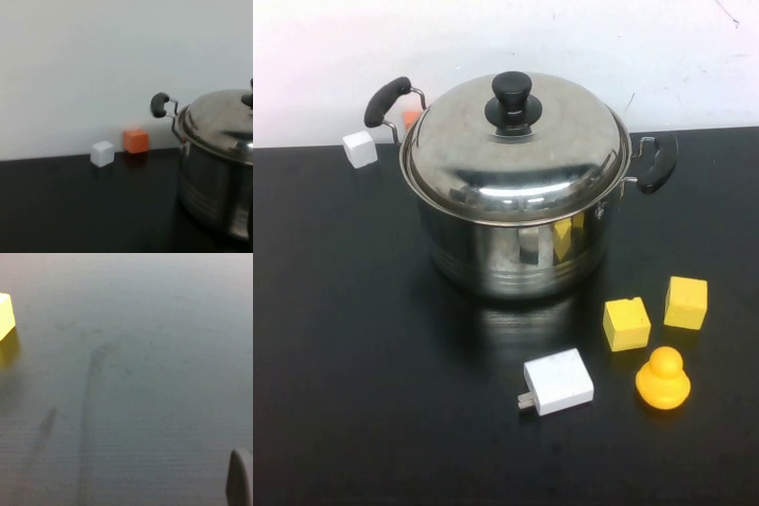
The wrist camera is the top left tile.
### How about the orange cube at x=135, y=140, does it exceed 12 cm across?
nope

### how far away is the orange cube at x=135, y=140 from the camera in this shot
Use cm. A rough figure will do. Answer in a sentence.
Seen from the camera, the orange cube at x=135, y=140 lies at a depth of 69 cm.

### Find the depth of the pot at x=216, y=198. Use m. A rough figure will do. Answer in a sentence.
The pot at x=216, y=198 is at a depth of 0.48 m.

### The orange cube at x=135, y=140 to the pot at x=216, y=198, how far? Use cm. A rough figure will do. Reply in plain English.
Straight-line distance, the orange cube at x=135, y=140 to the pot at x=216, y=198: 24 cm.

